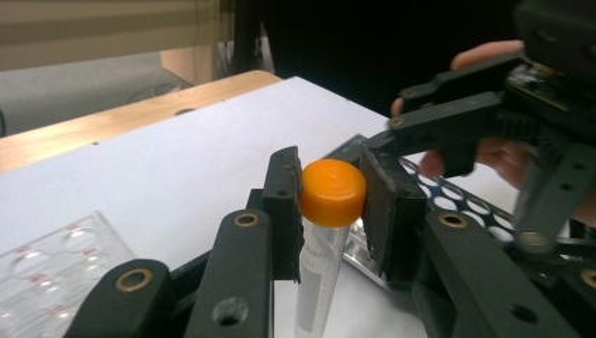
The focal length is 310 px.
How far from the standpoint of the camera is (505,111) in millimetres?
132

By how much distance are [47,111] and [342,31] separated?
154.2 cm

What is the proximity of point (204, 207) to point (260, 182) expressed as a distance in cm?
7.2

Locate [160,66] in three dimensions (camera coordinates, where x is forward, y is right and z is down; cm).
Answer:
(221.3, -99.7, -74.4)

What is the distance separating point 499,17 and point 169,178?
0.932 m

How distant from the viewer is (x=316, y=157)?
41.7 centimetres

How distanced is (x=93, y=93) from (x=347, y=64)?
1518 millimetres

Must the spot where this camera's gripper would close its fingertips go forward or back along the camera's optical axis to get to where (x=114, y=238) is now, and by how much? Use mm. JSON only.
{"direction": "forward", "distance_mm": 75}

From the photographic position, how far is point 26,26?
3.732ft

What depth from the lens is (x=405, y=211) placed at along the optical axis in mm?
75

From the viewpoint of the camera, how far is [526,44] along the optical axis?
13.3cm

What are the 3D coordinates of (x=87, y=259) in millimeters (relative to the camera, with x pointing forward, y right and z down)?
(173, -120, 52)

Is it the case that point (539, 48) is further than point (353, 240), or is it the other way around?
point (353, 240)

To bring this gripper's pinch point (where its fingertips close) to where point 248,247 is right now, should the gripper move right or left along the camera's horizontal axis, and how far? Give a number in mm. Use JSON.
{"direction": "left", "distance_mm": 20}

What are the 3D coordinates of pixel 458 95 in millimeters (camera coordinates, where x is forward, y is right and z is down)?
(153, 81, -37)

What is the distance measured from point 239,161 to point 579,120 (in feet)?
1.062

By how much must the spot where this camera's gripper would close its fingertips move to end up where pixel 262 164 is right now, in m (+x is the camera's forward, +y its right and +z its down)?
(0.273, -0.055, -0.008)

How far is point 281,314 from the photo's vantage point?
0.782ft

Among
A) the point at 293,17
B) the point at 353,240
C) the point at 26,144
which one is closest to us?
the point at 353,240

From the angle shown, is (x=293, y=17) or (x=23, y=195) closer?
(x=23, y=195)

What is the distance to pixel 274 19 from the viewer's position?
4.686ft

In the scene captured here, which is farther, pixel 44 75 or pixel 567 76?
pixel 44 75

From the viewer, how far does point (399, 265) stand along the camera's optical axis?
0.081 metres

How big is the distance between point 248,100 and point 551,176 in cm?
45.7

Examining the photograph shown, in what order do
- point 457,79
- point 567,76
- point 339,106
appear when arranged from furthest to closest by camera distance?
point 339,106, point 457,79, point 567,76

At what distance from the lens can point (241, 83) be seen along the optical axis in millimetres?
612

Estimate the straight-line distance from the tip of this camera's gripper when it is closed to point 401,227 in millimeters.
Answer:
41
